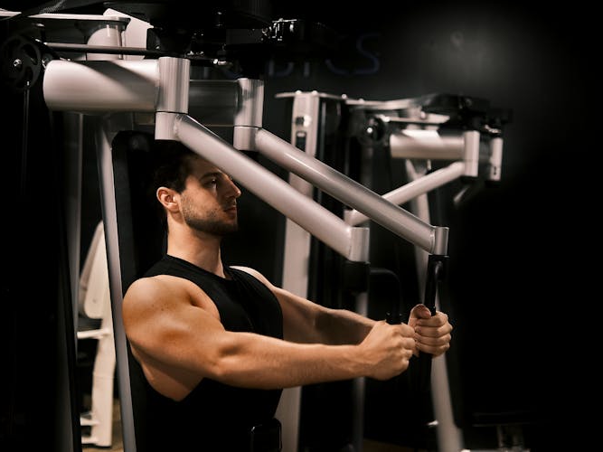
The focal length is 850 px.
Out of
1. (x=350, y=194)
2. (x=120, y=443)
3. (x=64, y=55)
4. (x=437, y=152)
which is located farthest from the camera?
(x=120, y=443)

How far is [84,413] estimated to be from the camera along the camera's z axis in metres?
4.29

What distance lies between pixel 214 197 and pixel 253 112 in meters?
0.23

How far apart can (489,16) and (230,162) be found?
303cm

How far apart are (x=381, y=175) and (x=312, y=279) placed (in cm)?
159

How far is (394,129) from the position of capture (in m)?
3.37

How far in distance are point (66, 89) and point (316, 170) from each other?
54cm

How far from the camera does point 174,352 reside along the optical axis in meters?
1.68

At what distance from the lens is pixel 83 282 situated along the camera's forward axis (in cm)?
420

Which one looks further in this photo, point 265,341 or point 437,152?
point 437,152

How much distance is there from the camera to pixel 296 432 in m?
3.10

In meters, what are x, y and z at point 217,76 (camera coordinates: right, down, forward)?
(-0.36, -0.63, 3.58)

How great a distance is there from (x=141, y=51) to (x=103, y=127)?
228 mm

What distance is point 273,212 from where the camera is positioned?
14.6ft

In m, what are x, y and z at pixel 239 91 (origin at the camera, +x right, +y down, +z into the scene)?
(-0.13, -0.28, 1.75)

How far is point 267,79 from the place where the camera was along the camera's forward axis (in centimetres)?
466

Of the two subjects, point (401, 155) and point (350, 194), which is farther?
point (401, 155)

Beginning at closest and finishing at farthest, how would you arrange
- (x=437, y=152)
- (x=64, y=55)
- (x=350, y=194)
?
(x=350, y=194)
(x=64, y=55)
(x=437, y=152)

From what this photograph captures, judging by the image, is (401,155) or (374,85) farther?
(374,85)

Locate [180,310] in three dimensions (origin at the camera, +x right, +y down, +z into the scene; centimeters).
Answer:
(-24, 17, 171)

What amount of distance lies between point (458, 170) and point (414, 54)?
4.45 ft

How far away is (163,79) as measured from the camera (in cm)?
166

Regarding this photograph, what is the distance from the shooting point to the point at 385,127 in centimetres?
326
